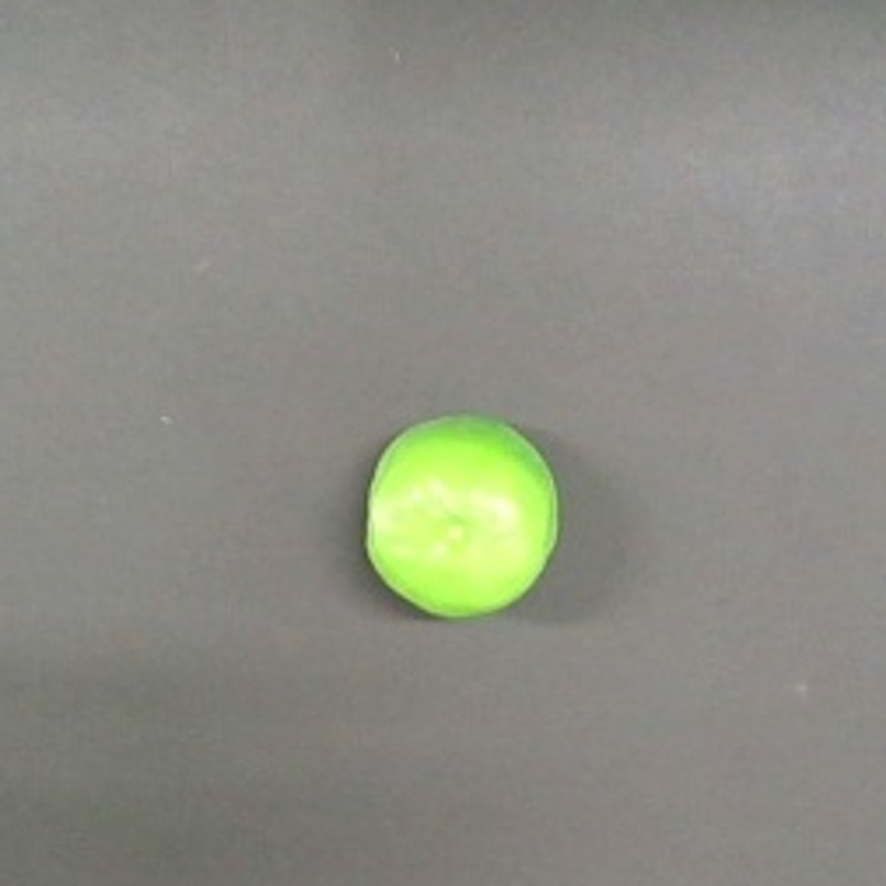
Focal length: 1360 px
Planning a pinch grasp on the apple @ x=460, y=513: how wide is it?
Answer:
7.3 centimeters
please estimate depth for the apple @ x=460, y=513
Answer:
49.6 centimeters
